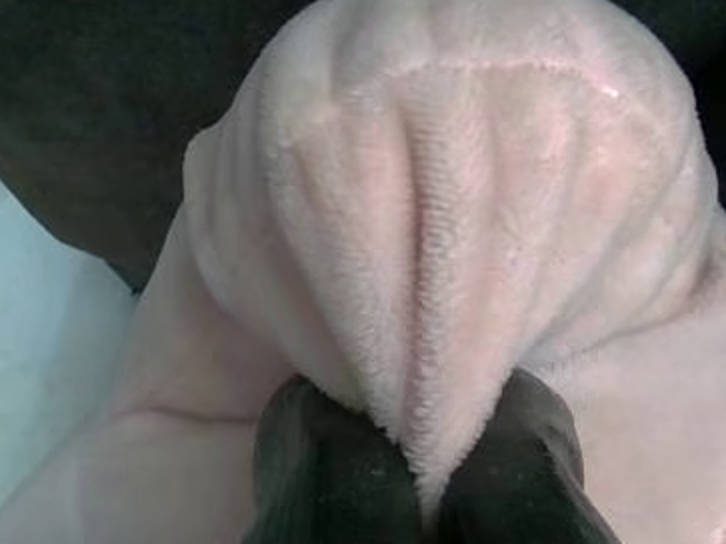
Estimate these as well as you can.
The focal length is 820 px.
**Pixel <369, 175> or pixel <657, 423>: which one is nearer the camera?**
pixel <369, 175>

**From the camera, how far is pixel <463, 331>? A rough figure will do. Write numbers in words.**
seven centimetres

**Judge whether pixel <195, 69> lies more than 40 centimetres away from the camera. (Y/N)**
N

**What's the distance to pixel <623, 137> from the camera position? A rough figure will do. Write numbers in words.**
eight centimetres

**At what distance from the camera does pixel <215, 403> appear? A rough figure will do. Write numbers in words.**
twelve centimetres

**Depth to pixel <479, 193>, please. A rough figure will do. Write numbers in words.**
seven centimetres

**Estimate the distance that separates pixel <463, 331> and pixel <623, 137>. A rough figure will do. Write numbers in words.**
three centimetres

